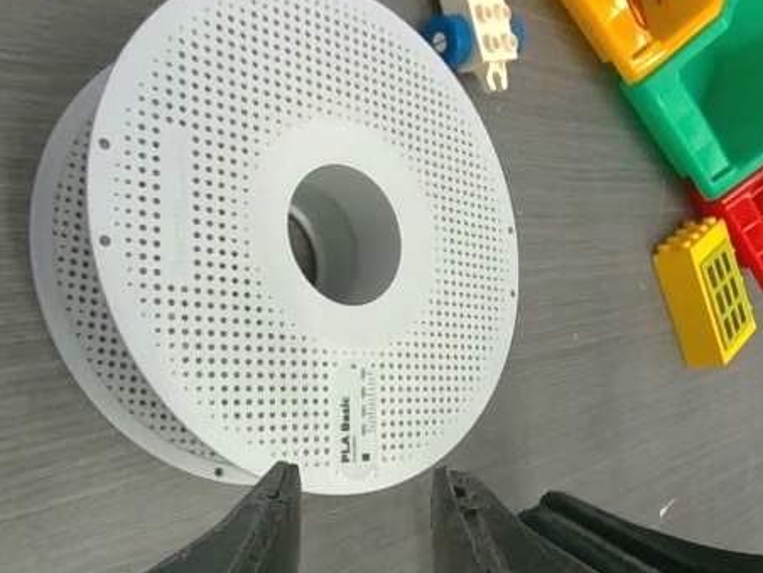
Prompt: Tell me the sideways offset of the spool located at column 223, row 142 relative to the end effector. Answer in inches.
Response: Something like 2.1 in to the left.

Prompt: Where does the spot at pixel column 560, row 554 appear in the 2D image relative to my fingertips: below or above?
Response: The spot at pixel column 560, row 554 appears below the fingertips in the 2D image.

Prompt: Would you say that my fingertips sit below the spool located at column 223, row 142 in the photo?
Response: Yes.

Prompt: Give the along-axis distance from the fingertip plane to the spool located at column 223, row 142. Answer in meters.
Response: It's 0.140 m.

